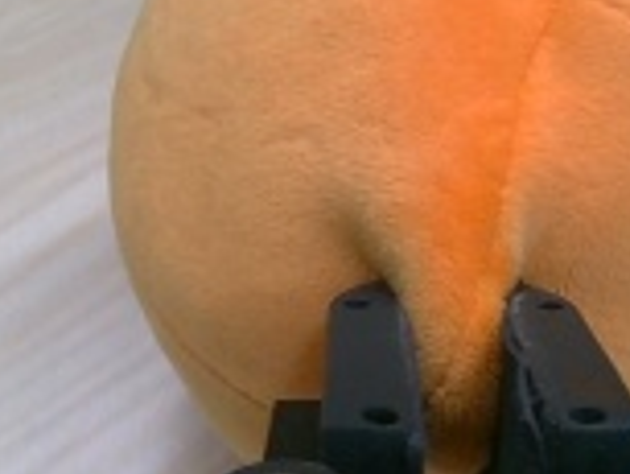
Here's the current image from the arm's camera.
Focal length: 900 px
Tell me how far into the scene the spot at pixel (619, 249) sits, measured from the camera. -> 0.098m.
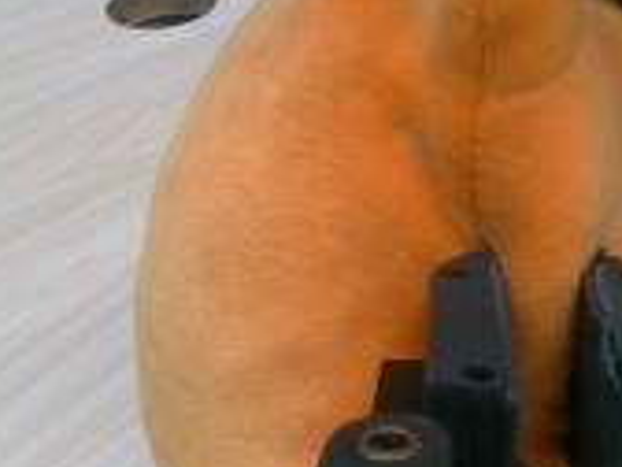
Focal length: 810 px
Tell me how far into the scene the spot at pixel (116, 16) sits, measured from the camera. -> 0.403m.
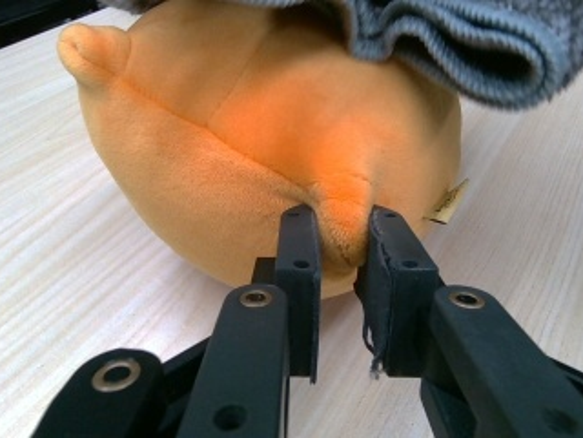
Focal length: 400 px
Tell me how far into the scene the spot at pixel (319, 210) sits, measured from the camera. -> 0.091m.
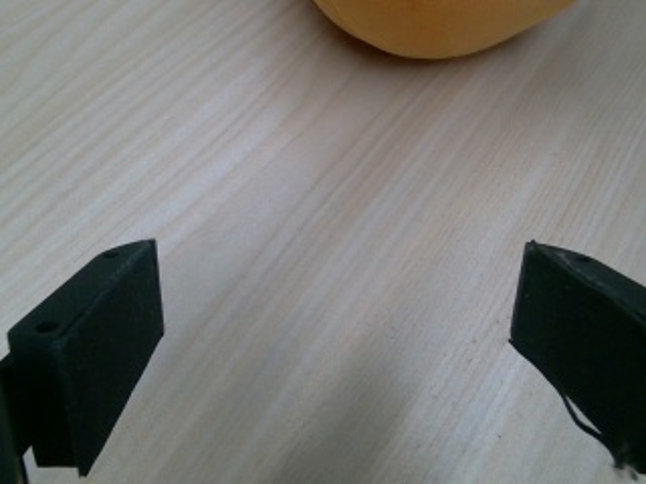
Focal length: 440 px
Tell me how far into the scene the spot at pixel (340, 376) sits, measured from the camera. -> 0.138m.
